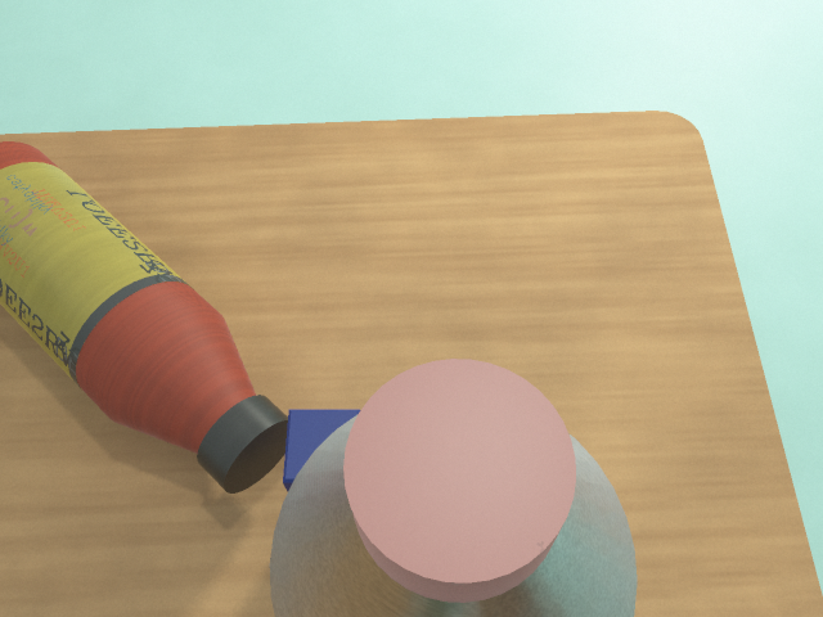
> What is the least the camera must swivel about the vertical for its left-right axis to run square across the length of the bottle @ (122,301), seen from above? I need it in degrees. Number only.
44
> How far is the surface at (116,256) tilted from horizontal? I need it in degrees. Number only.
28
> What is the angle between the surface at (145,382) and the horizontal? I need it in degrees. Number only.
35
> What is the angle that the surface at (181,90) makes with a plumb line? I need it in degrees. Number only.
90
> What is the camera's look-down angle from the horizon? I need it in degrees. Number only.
60
